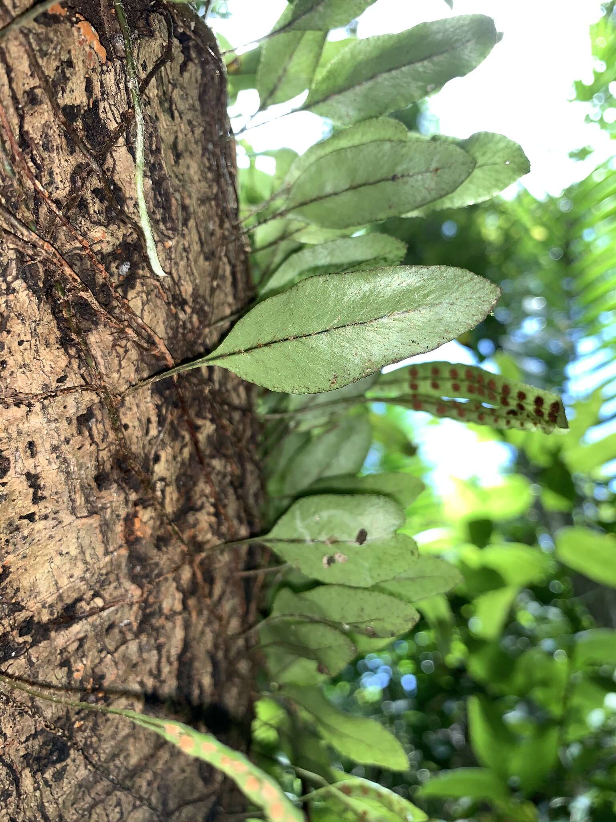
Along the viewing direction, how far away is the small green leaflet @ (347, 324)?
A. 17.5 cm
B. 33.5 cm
A
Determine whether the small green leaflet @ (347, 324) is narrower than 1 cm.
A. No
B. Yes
A
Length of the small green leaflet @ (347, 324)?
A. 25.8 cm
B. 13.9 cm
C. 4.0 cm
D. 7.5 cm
D
